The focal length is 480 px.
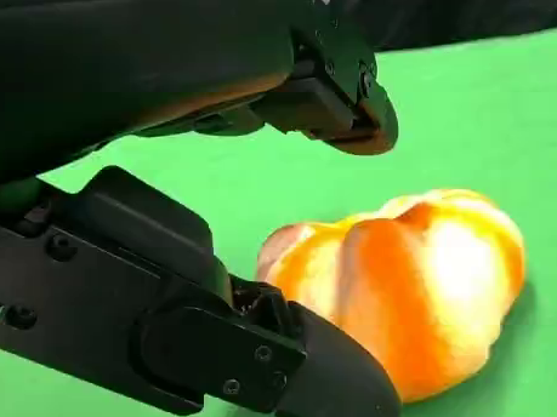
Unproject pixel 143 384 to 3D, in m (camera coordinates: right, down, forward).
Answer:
(-0.024, 0.031, 0.085)

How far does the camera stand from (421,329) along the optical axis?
134 mm

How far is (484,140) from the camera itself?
0.965 ft

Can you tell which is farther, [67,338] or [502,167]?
[502,167]

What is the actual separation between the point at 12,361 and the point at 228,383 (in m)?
0.22

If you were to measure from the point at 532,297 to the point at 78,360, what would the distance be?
0.562 feet

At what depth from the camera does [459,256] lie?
0.15m

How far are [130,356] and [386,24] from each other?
77.3cm

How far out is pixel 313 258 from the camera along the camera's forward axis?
156 mm

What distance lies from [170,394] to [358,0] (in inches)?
30.32

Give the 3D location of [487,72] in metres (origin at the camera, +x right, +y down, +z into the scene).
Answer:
(0.164, -0.108, 0.366)

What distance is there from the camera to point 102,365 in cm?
8.3

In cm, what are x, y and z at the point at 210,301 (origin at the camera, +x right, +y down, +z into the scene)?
(-1.2, 1.7, 8.7)

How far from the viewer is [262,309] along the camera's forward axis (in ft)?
0.32

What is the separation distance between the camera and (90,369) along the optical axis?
82 mm

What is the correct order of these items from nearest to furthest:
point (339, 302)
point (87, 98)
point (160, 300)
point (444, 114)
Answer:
point (87, 98) < point (160, 300) < point (339, 302) < point (444, 114)

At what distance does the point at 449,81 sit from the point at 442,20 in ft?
1.38

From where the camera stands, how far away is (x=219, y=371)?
0.09 metres

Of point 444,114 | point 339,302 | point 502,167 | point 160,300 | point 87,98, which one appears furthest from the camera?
point 444,114

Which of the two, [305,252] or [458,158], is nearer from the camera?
[305,252]

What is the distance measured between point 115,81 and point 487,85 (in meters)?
0.34

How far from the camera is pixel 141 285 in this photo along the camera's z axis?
0.269ft

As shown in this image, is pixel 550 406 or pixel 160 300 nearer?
pixel 160 300
